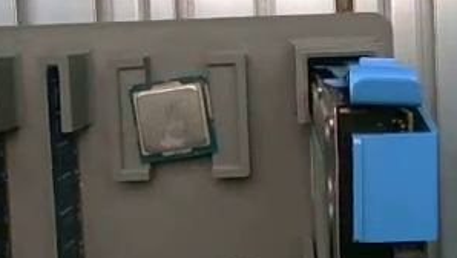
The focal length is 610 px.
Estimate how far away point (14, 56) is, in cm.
29.1
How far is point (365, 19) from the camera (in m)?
0.29
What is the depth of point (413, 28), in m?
0.30
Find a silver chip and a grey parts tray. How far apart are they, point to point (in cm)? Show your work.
Silver chip: pixel (172, 108), depth ≈ 28.3 cm
Grey parts tray: pixel (161, 226), depth ≈ 29.7 cm
Gap across the image ≈ 6.0 cm
Depth gap = 29.7 - 28.3 = 1.4 cm
Straight-line distance = √(gap across the image² + depth gap²) = √(6.0² + 1.4²) = 6.2 cm
